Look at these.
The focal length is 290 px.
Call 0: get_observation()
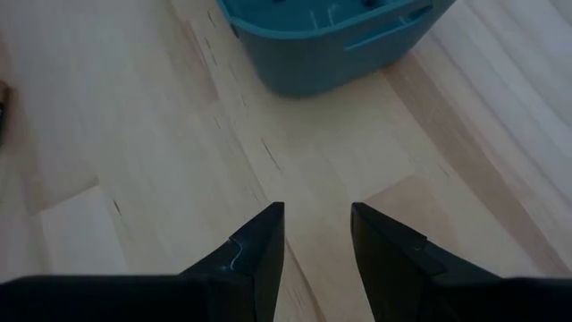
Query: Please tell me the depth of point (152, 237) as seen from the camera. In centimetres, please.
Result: 17.5 cm
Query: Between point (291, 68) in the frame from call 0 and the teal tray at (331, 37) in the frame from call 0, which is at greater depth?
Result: point (291, 68) in the frame from call 0
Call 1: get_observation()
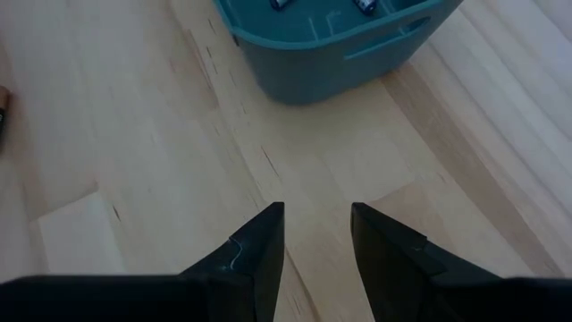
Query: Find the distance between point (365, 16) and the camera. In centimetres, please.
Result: 21.9 cm
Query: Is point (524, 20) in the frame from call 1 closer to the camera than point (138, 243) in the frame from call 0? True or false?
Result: false
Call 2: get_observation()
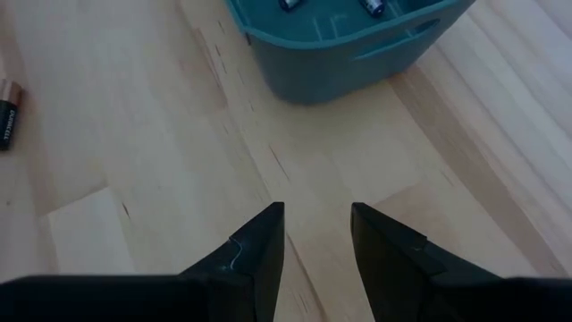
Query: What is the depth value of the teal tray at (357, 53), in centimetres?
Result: 14.5 cm
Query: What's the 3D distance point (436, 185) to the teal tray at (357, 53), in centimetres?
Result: 10.0 cm
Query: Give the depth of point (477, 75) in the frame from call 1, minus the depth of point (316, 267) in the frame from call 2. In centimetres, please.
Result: 3.6 cm
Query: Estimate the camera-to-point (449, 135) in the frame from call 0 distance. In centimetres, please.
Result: 19.1 cm
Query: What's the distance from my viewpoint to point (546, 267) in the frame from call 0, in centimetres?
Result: 16.8 cm
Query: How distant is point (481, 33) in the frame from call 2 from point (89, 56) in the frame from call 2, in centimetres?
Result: 29.9 cm
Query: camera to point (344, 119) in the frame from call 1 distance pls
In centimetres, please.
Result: 19.8 cm
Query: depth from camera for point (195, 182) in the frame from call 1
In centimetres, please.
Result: 18.6 cm
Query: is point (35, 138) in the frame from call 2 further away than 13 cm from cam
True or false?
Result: true
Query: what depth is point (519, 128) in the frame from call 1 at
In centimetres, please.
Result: 19.5 cm
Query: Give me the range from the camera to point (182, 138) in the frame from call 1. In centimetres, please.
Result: 19.5 cm
